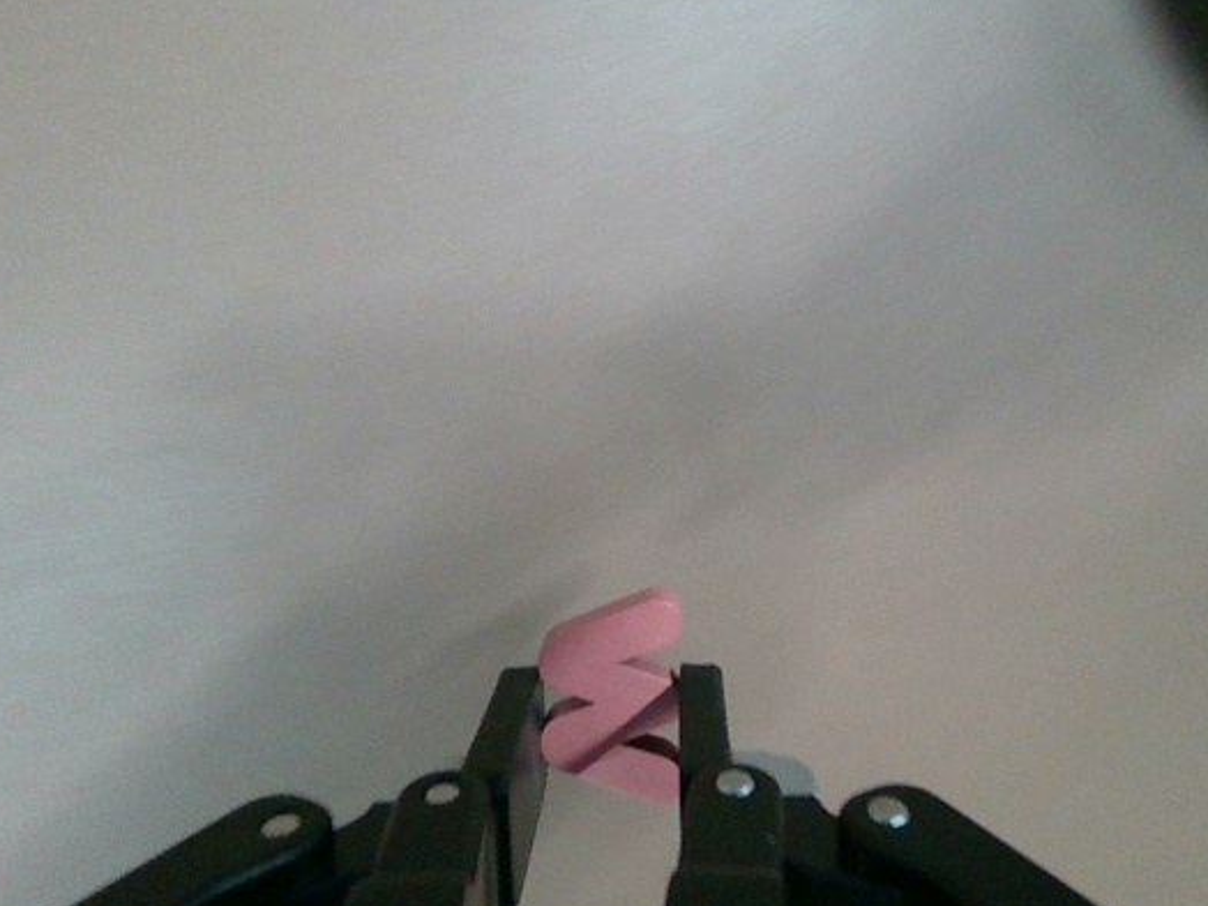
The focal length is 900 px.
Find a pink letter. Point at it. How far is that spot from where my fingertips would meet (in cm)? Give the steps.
Where the fingertips would meet: at (610, 711), depth ~ 16.4 cm
Pink letter: at (607, 688), depth ~ 15.2 cm
Ahead = object depth - fingertip depth = 15.2 - 16.4 = -1.2 cm
Right of the fingertips ~ 0.0 cm
Down from the fingertips ~ -0.8 cm
Total distance = sqrt(ahead**2 + right**2 + down**2) = sqrt((-1.2)**2 + 0.0**2 + (-0.8)**2) = 1.4 cm
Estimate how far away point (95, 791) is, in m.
0.22
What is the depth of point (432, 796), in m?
0.12
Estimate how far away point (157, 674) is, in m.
0.22
